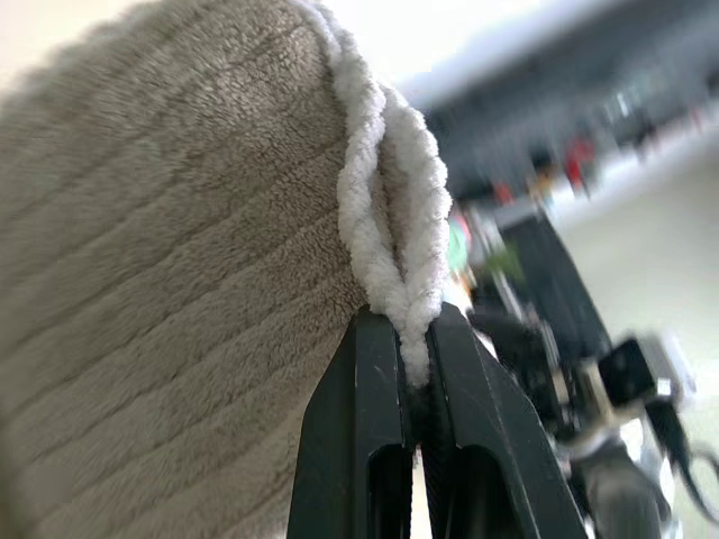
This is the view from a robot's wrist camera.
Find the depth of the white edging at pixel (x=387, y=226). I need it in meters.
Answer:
0.089 m
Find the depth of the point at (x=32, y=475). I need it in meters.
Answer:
0.119 m
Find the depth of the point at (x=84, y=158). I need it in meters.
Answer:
0.111 m
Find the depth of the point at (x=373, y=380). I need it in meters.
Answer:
0.067 m
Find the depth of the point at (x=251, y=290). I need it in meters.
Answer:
0.105 m
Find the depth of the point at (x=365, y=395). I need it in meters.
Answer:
0.065 m
